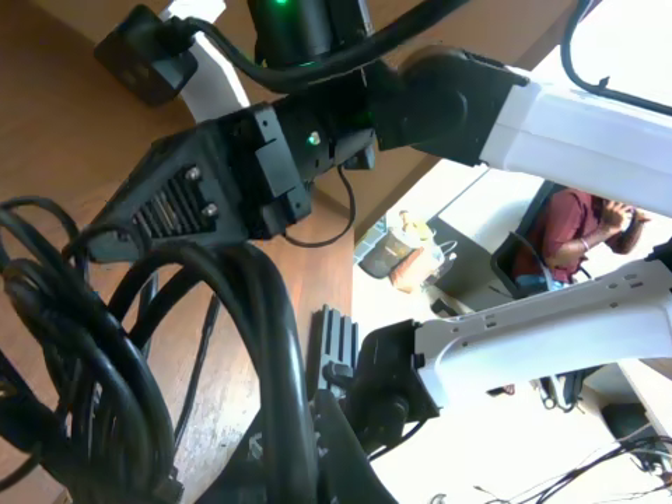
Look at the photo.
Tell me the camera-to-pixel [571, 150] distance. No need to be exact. 277 millimeters
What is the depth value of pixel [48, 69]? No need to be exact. 652 millimeters
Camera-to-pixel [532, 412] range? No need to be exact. 2692 millimeters
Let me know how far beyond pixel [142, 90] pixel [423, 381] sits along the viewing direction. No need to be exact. 147 millimeters
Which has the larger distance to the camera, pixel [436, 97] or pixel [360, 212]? Pixel [360, 212]
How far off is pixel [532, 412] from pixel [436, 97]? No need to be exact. 2849 millimeters
